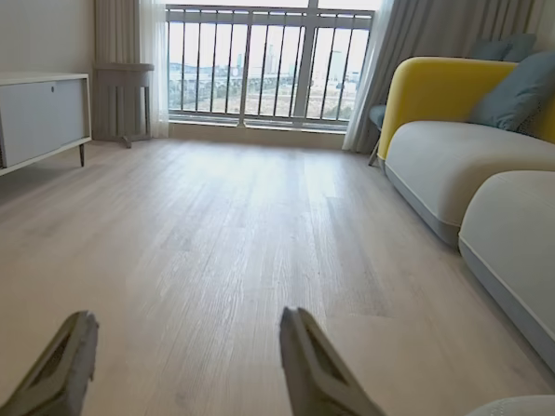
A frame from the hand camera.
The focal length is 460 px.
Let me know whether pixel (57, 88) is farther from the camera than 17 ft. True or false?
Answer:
False
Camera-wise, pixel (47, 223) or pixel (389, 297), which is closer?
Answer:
pixel (389, 297)
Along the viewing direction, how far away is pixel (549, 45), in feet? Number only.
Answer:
9.7
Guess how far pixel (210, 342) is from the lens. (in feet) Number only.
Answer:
3.5
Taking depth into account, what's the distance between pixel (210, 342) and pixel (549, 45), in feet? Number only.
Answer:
9.1
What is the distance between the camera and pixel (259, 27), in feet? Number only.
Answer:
11.6
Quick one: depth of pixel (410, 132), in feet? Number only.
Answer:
7.7
